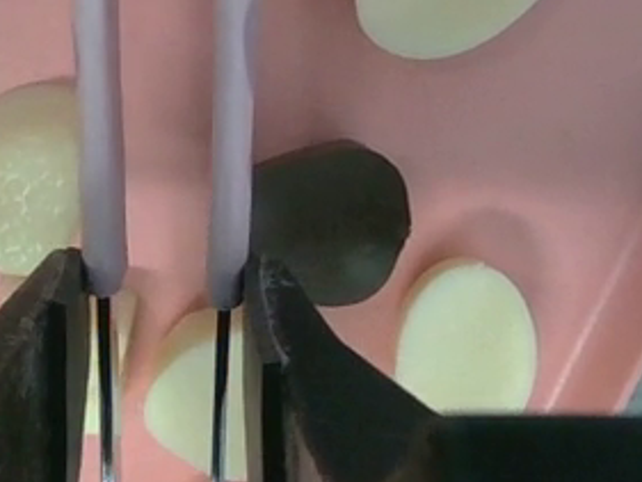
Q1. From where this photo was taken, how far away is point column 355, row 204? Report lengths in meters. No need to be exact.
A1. 0.17 m from the camera.

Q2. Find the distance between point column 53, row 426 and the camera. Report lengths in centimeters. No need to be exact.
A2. The camera is 11 cm from point column 53, row 426.

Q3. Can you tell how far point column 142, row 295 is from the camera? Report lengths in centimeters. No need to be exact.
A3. Estimated at 19 cm.

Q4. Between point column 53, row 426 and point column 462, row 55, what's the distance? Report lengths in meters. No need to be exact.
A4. roughly 0.11 m

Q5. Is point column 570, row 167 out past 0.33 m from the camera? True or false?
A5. false

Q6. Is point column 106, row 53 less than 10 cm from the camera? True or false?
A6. false

